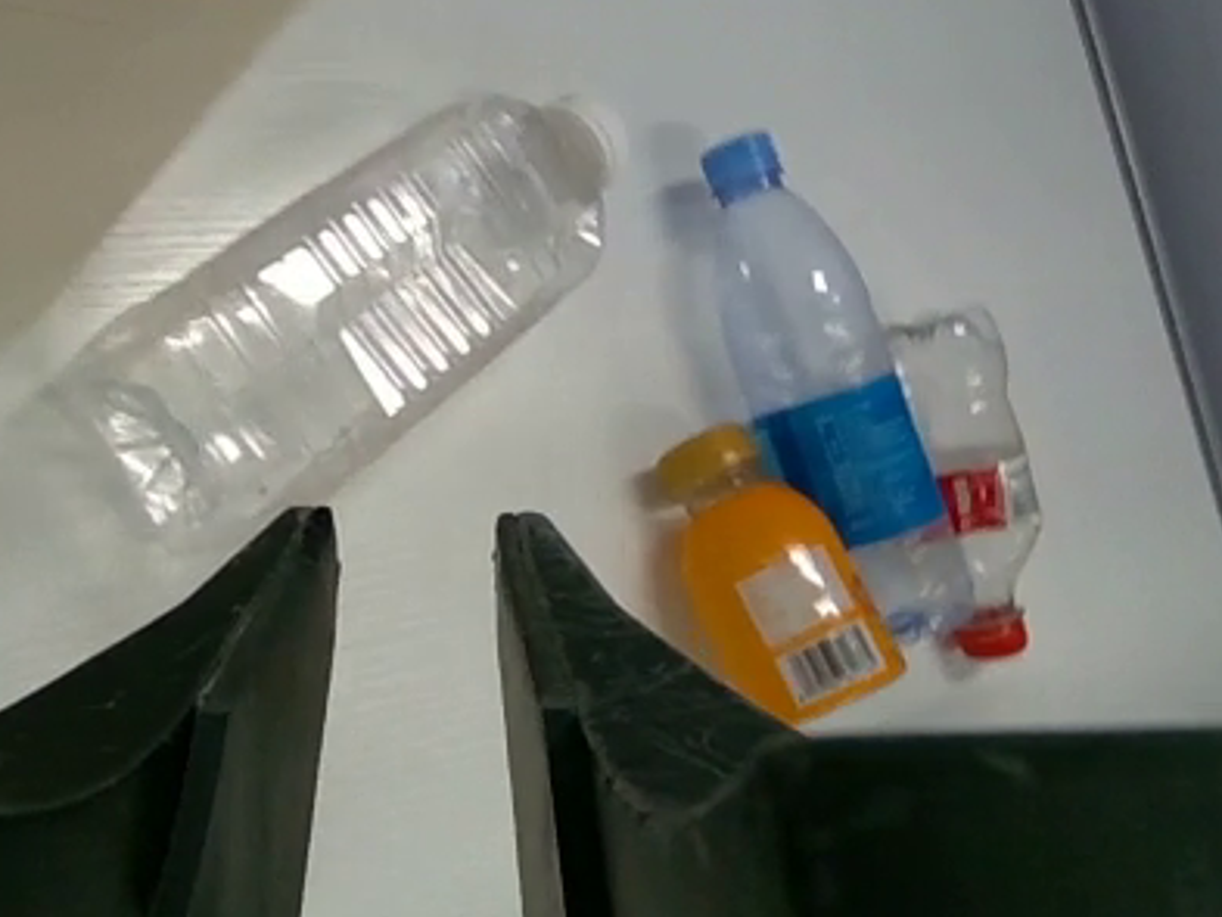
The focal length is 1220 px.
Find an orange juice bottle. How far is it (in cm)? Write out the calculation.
Pixel: (785, 613)
Opposite edges: (694, 440), (833, 708)
Size in pixels = sqrt((833 - 694)**2 + (708 - 440)**2) = 302 px
Real size ~ 11.3 cm
Distance from the camera = focal length * real size / size in pixels = 1220 * 11.3 / 302 = 45.6 cm
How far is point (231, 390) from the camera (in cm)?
36.4
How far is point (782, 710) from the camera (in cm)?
45.1
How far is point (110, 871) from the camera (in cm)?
6.1
